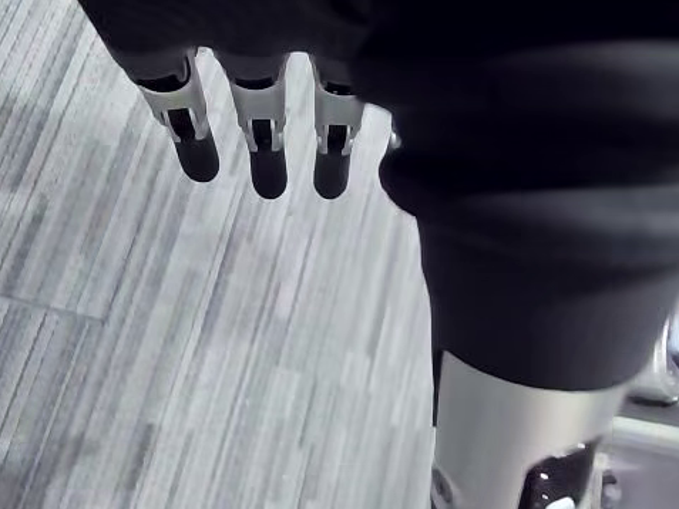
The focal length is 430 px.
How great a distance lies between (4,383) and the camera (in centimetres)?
52.4

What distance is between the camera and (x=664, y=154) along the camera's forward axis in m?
0.05

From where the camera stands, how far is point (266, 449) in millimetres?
787

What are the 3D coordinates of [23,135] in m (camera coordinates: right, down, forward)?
(-0.385, -0.145, 0.534)

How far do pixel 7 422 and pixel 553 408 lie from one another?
2.146 ft

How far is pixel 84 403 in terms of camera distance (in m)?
0.58

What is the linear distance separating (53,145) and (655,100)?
0.65 meters

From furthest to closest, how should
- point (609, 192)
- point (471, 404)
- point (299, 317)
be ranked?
1. point (299, 317)
2. point (471, 404)
3. point (609, 192)

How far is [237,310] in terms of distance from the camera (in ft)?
2.43

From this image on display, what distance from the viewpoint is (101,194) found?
59.3cm

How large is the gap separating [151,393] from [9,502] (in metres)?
0.19

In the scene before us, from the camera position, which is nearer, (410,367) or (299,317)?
(299,317)

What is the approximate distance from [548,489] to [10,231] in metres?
0.62

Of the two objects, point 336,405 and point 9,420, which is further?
point 336,405

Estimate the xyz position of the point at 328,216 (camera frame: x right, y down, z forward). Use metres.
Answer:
(-0.024, -0.078, 0.880)

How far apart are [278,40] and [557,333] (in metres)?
0.07

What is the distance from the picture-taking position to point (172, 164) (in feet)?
2.16

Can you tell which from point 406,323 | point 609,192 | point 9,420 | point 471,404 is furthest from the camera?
point 406,323

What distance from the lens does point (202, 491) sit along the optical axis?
70.2 centimetres

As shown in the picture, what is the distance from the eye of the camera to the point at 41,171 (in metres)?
0.55

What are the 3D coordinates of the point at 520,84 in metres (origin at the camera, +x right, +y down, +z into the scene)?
(0.021, -0.020, 0.050)

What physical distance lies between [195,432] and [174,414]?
5.1 cm

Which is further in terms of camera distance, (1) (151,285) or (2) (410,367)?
(2) (410,367)
